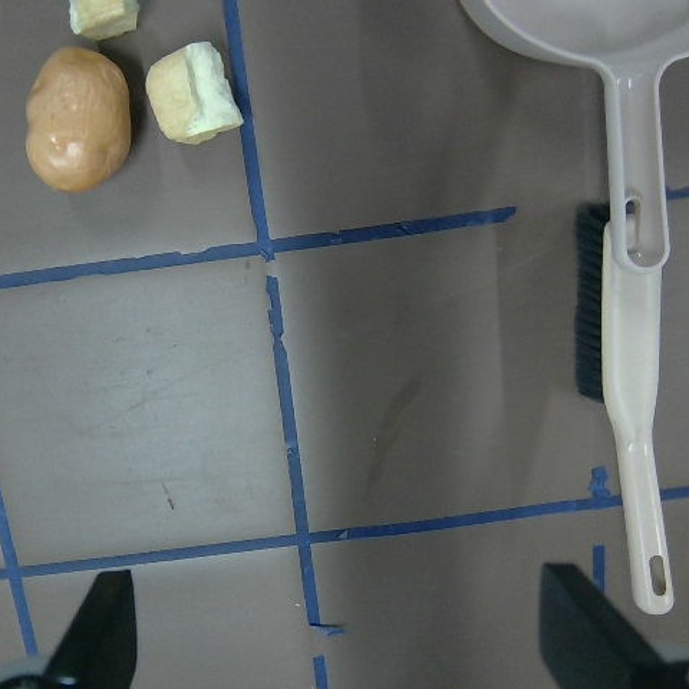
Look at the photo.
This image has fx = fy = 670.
Query: Gripper needs to go left or right to reach the handle at 632,94?
Result: right
Query: how far is the handle at 632,94 in front of gripper along the direction its pointing
Result: 26.7 centimeters
